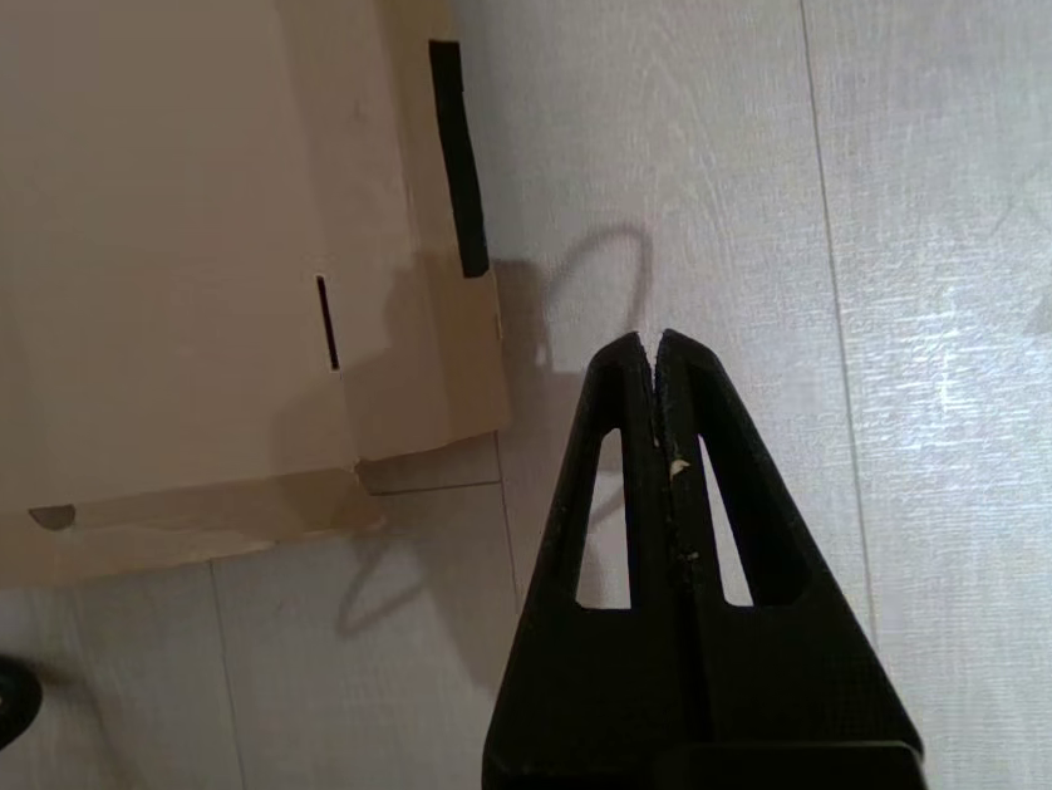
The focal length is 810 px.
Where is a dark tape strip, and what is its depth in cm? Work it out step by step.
Location: (457, 158)
Opposite edges: (442, 40), (475, 278)
Size in pixels = √((475 - 442)² + (278 - 40)²) = 240 px
Actual size ≈ 11.2 cm
Depth = focal length · actual size / size in pixels = 810 · 11.2 / 240 = 37.8 cm
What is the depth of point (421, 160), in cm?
36.5
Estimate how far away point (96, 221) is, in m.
0.37
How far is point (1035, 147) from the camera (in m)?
0.42
